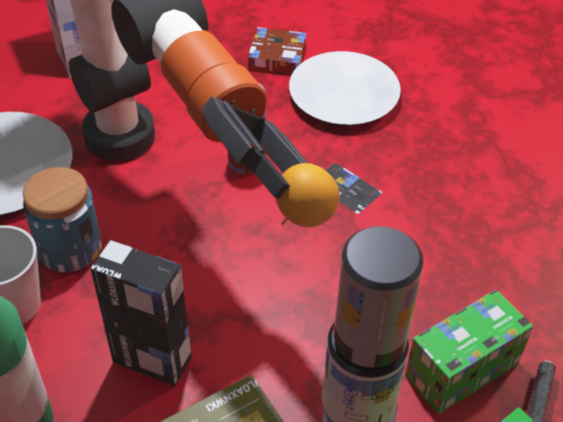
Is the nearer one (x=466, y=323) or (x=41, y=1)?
(x=466, y=323)

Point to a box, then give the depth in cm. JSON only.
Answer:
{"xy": [276, 51], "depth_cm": 138.3}

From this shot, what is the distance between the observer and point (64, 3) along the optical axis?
1.281 m

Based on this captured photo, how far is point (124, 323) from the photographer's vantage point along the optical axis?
0.960 metres

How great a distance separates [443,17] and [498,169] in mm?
360

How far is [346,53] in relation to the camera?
1393 mm

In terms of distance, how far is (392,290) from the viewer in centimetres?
69.6

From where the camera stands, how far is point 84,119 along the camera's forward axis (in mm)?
1269

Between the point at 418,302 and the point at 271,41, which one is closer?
the point at 418,302

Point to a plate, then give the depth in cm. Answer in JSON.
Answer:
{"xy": [344, 87], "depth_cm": 136.7}

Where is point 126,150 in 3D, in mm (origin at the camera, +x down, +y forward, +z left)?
(-85, 1242, 217)

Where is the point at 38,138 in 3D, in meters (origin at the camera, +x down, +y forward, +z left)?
(-0.104, 1.275, 0.349)

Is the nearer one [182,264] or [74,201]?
[74,201]

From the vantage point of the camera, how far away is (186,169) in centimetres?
125.0

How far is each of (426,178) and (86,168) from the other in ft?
1.569

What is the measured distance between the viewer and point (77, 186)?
1.069 metres

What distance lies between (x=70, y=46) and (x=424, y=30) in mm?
572

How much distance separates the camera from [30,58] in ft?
4.622

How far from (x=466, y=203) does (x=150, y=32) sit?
0.499 m
